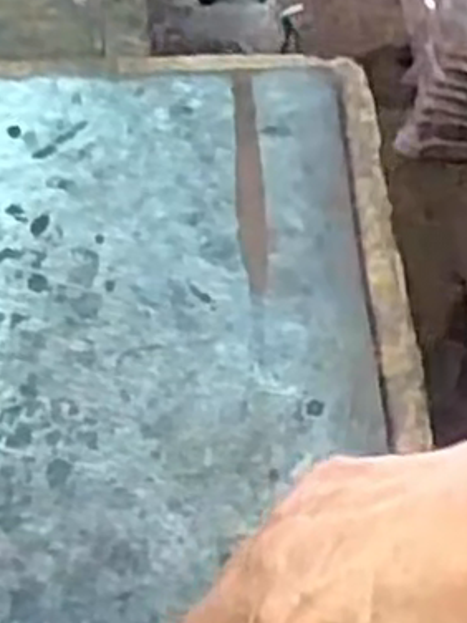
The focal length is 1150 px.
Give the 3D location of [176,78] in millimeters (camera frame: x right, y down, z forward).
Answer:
(-29, -120, 588)

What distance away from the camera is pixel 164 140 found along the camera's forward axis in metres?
0.567

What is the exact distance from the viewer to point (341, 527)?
33.2 centimetres

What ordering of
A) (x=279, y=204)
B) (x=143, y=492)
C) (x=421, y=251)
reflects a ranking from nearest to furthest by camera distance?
(x=143, y=492) < (x=279, y=204) < (x=421, y=251)

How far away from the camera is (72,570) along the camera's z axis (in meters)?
0.434

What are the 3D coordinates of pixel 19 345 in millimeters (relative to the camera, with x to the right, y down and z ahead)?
(-93, 15, 495)

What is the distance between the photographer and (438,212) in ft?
6.073

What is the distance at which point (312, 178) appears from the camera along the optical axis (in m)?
0.554

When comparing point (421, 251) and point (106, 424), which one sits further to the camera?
point (421, 251)

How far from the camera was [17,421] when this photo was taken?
18.58 inches

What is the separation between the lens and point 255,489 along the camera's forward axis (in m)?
0.458

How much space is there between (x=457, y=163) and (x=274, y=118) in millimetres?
1355

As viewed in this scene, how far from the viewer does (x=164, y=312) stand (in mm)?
506

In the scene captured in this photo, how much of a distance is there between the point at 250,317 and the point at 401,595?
0.208 m

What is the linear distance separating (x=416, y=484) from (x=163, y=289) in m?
0.206

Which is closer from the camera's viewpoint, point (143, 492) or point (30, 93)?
point (143, 492)

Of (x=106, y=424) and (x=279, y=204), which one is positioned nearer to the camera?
(x=106, y=424)

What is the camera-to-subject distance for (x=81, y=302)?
50.9 cm

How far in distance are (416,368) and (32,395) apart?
6.51 inches

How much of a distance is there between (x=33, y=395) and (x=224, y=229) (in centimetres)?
12.0

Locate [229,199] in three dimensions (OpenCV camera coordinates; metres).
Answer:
(-0.002, -0.053, 0.543)

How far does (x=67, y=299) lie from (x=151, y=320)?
0.040 m

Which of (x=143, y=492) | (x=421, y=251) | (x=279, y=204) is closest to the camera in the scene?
(x=143, y=492)
